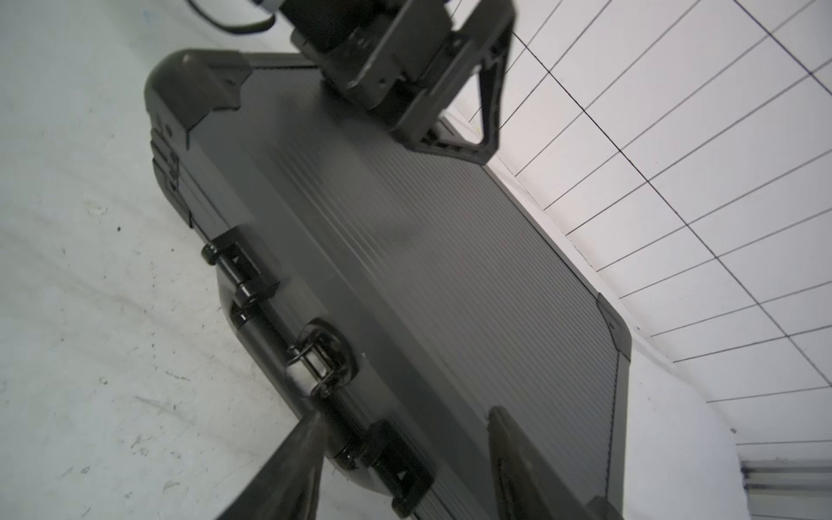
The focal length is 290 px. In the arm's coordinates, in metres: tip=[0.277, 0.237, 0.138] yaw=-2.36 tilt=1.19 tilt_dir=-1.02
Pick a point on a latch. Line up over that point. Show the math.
Latch: pixel (396, 469)
Spot straight below the gripper: (312, 463)
Offset right in the image ≈ 0.023 m
Offset up in the image ≈ -0.006 m
Image right, in the arm's axes = (cos(yaw), sin(yaw)) = (cos(-2.36), sin(-2.36)) = (-0.710, -0.704)
Image up, in the arm's axes = (-sin(yaw), cos(yaw)) = (0.704, -0.710)
Move = offset right × image right + offset up × image up = 0.023 × (-0.710, -0.704) + (-0.006) × (0.704, -0.710) = (-0.021, -0.012) m
Goal = tip + move = (0.277, 0.237) + (-0.021, -0.012) = (0.256, 0.225) m
Length of the move = √((-0.021)² + (-0.012)²) = 0.024 m
Lined up to begin with (within 0.02 m)? 0.024 ≥ 0.02, so no
